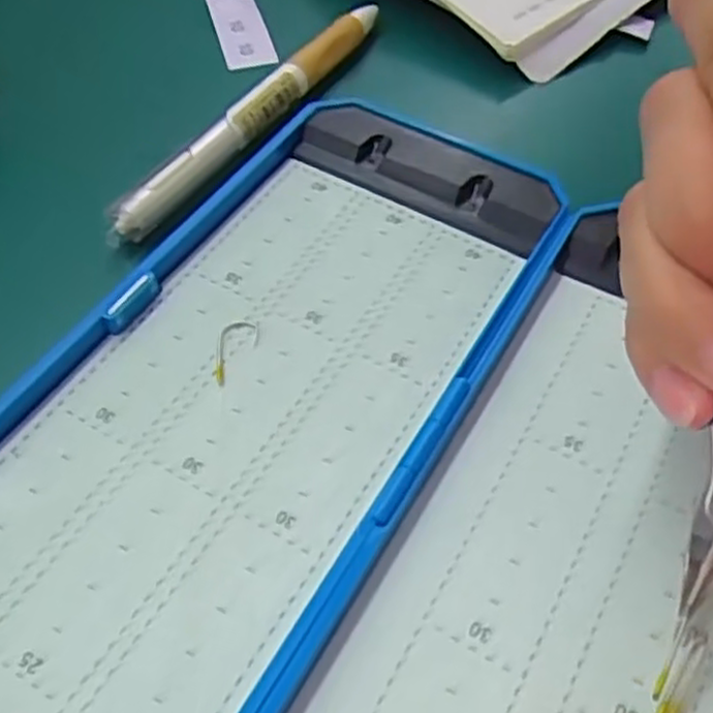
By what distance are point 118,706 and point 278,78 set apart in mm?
191

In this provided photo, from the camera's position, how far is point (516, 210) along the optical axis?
22.9 cm

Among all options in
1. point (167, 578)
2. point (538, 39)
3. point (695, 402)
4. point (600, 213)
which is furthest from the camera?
point (538, 39)

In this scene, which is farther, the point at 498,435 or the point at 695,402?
the point at 498,435

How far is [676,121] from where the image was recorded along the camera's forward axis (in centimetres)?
14.3

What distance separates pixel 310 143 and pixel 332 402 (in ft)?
0.310

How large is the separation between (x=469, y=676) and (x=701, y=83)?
119 mm

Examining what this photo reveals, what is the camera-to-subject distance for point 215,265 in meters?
0.219

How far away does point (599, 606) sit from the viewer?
0.165 meters

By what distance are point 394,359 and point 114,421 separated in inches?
2.76

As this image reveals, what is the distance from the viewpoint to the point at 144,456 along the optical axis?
7.23 inches

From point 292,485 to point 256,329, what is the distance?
46 mm

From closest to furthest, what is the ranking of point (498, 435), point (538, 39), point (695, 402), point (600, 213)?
1. point (695, 402)
2. point (498, 435)
3. point (600, 213)
4. point (538, 39)

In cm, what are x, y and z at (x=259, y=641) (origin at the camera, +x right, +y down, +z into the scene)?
(-1.9, 5.7, 15.9)

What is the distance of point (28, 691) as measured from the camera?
152 millimetres

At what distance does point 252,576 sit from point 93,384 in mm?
64

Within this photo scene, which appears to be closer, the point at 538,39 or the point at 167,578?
the point at 167,578

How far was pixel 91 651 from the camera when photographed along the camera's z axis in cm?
15.7

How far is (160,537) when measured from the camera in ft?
0.564

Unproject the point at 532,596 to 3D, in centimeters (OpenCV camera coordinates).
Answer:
(3.7, 5.0, 16.6)

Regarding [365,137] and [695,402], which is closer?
[695,402]

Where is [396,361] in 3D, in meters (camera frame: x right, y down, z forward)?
(0.010, 0.001, 0.202)

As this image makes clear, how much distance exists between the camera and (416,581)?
6.59 inches
